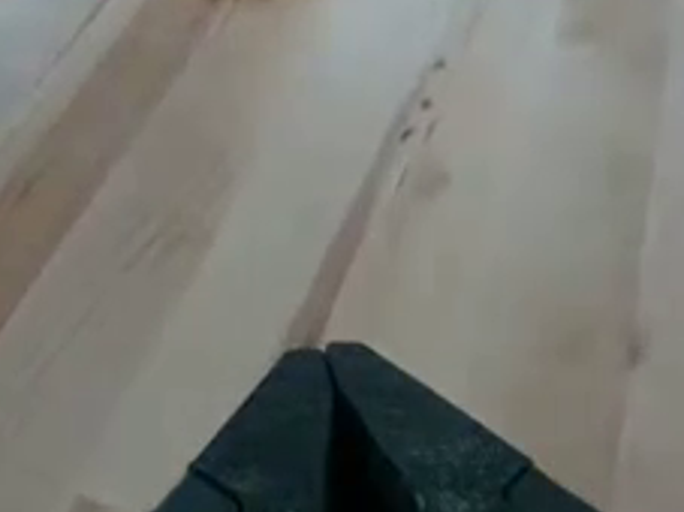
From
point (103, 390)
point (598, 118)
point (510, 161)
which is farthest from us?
point (598, 118)

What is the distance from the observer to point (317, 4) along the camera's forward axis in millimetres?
414

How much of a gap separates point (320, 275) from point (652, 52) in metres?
0.202

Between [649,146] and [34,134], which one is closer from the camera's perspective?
[34,134]

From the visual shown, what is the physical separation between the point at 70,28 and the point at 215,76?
0.063m

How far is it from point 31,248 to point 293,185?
0.306 ft

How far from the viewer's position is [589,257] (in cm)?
34.4

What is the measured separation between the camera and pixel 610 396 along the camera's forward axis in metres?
0.307

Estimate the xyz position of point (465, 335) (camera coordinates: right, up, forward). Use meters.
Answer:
(0.037, -0.025, 0.312)

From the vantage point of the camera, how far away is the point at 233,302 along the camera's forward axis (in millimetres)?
304

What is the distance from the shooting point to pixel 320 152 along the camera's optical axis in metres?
0.355

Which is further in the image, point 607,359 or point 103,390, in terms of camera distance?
point 607,359

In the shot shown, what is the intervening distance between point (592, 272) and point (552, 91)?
93 millimetres

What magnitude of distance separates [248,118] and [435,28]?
0.103m

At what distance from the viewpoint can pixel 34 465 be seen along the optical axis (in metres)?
0.257

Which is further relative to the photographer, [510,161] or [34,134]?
[510,161]

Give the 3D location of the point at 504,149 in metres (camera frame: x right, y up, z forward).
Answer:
(0.059, 0.040, 0.373)

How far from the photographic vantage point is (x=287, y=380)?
0.094 meters

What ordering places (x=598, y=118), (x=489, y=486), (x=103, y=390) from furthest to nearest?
(x=598, y=118)
(x=103, y=390)
(x=489, y=486)

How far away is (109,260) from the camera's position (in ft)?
1.002

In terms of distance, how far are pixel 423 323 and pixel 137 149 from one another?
0.117 meters

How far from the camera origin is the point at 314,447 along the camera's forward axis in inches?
3.10

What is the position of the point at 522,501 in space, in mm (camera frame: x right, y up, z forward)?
(12, -17, 70)
